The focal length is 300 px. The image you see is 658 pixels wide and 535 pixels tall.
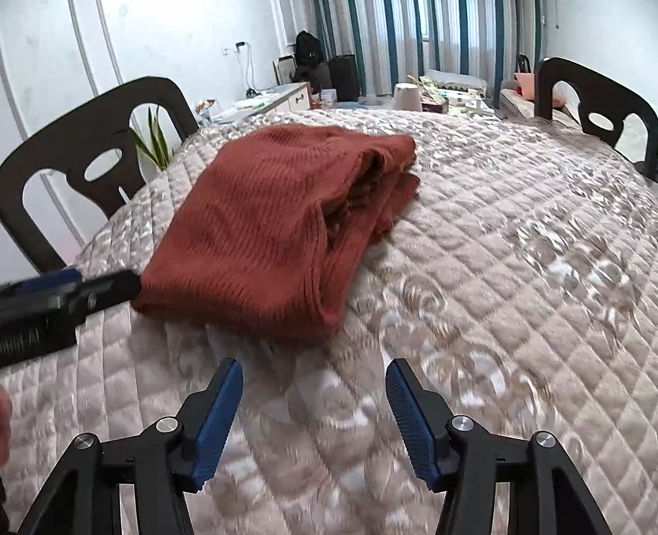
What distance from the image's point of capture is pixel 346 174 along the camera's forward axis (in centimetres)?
15.8

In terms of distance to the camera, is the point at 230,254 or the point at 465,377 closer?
the point at 465,377

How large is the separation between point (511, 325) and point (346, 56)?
3.977m

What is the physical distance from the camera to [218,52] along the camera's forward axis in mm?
1766

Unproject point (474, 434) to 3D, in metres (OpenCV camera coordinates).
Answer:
(0.039, 0.043, 0.064)

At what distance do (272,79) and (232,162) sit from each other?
304.5cm

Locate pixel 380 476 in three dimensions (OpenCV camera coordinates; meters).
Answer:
(0.020, 0.077, 0.092)

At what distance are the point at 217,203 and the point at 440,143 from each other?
0.858 ft

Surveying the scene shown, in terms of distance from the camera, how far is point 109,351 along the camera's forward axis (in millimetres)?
152

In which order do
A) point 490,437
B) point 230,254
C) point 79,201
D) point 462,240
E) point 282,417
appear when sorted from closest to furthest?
point 490,437 < point 282,417 < point 230,254 < point 462,240 < point 79,201

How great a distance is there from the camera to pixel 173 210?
0.901ft

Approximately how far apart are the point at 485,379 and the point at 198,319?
15.1cm

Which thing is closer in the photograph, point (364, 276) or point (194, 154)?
point (364, 276)

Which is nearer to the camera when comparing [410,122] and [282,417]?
[282,417]

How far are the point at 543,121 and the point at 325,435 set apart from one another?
640 mm

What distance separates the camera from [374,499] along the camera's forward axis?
0.281 feet

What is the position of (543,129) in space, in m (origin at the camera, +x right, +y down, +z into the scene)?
(0.381, -0.250, 0.393)

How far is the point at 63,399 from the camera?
12.4 centimetres

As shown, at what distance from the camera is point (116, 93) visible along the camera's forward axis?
333mm

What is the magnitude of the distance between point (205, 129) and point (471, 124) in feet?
1.484

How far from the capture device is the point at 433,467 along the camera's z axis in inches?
2.35

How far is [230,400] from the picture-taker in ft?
0.294

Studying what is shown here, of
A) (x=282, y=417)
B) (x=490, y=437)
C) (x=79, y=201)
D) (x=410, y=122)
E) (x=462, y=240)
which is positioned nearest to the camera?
(x=490, y=437)
